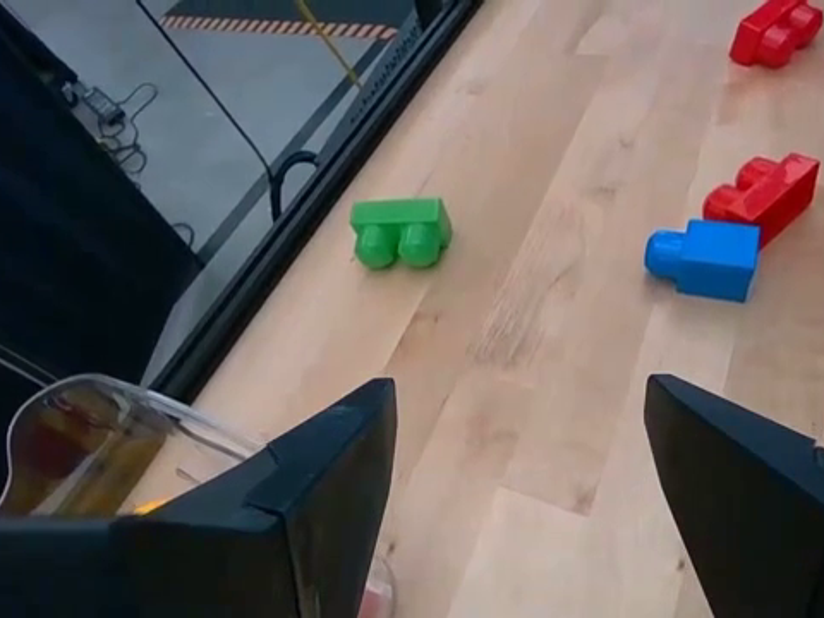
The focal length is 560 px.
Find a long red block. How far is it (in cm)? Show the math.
Pixel: (771, 191)
Edge pixels: (741, 167), (790, 220)
Apparent span = √((790 - 741)² + (220 - 167)²) = 72 px
True span ≈ 4.4 cm
Distance from the camera = focal length · true span / apparent span = 560 · 4.4 / 72 = 34.2 cm
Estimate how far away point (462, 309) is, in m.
0.36
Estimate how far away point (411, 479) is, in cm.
30.2
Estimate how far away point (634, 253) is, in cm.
35.7
